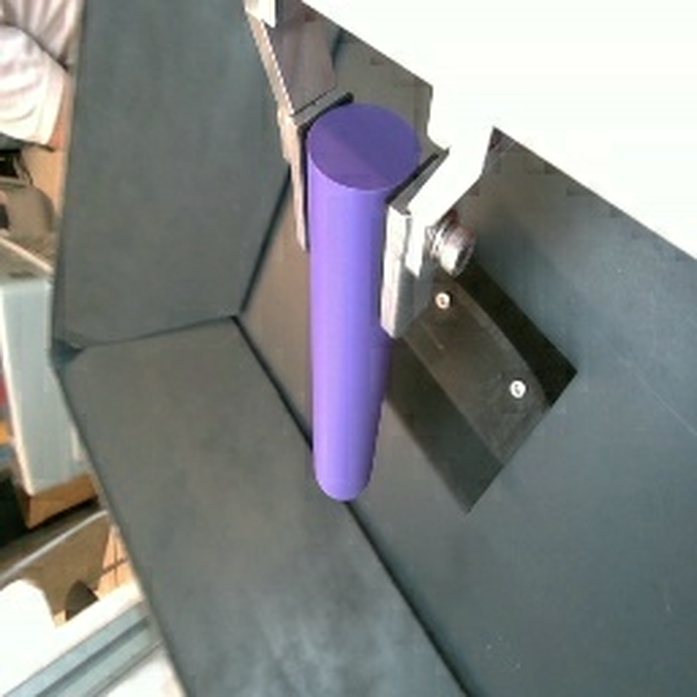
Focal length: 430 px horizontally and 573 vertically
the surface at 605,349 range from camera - 28.3 cm
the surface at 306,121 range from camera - 12.7 cm
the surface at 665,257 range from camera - 25.7 cm
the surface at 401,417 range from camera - 34.7 cm
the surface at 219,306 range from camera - 50.4 cm
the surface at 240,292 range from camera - 49.5 cm
